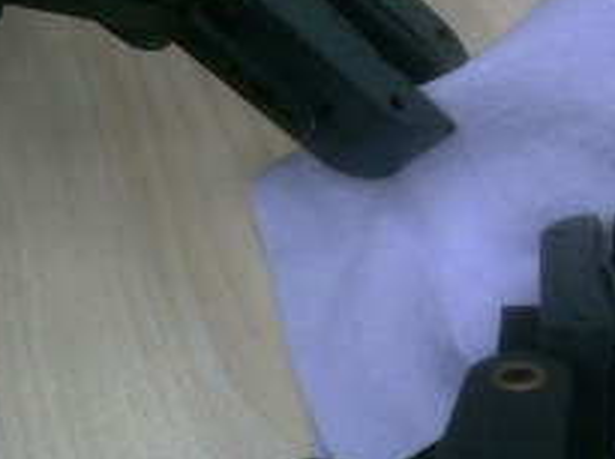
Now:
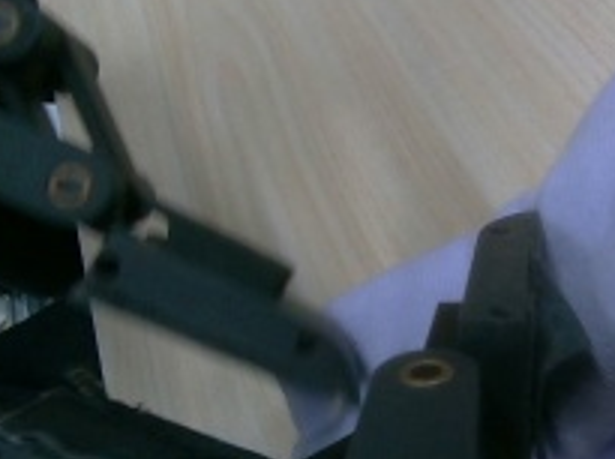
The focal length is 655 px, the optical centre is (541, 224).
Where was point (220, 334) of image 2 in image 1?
moved
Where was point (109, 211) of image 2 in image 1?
moved
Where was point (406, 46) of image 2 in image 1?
hidden
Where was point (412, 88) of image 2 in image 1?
hidden
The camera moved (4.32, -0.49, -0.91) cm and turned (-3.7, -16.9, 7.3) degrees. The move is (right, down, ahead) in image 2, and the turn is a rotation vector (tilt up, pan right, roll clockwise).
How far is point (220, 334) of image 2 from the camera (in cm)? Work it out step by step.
In image 1: it moved, so can't triangulate
Depth ≈ 9.2 cm
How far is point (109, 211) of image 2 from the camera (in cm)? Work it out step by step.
In image 1: it moved, so can't triangulate
Depth ≈ 9.3 cm
